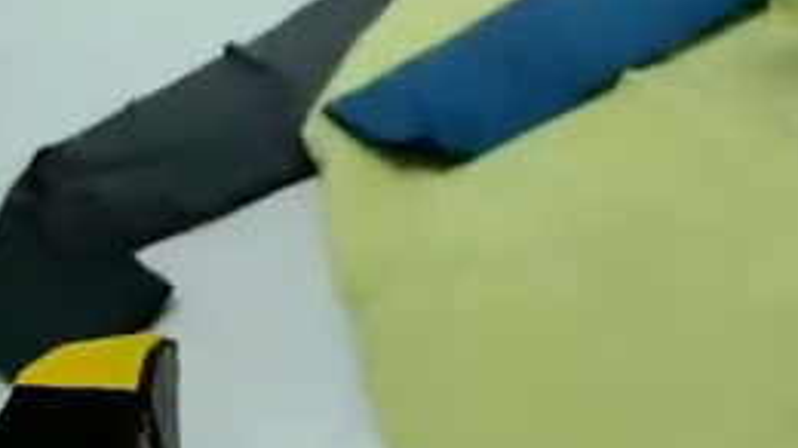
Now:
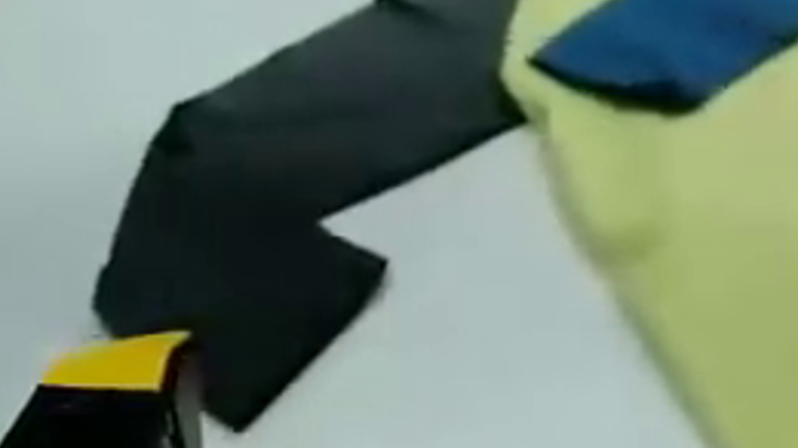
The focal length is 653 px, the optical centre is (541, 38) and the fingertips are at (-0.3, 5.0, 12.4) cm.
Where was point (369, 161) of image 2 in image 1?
[179, 202]
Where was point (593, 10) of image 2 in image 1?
[401, 65]
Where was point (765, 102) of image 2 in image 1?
[556, 153]
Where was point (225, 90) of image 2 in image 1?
[83, 137]
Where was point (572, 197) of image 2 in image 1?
[333, 245]
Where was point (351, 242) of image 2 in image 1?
[154, 273]
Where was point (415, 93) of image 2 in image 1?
[235, 141]
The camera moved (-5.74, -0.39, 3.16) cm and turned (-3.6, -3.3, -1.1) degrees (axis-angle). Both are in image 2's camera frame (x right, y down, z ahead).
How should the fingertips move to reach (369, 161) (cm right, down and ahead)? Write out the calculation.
Same point in image 1: (179, 202)
Lens distortion: too large to triangulate
Depth by eye ~ 27.6 cm
Right of the camera ~ -7.5 cm
Down from the camera ~ 5.4 cm
Offset = (right, down, depth) - fingertips = (-7.5, 5.4, 27.6) - (-0.3, 5.0, 12.4) = (-7.2, 0.4, 15.2) cm
Would the fingertips close on that exact spot? no
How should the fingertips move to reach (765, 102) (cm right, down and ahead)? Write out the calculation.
Same point in image 1: (556, 153)
Lens distortion: too large to triangulate
Depth by eye ~ 29.2 cm
Right of the camera ~ 10.5 cm
Down from the camera ~ 3.0 cm
Offset = (right, down, depth) - fingertips = (10.5, 3.0, 29.2) - (-0.3, 5.0, 12.4) = (10.8, -2.0, 16.8) cm
Would the fingertips close on that exact spot? no
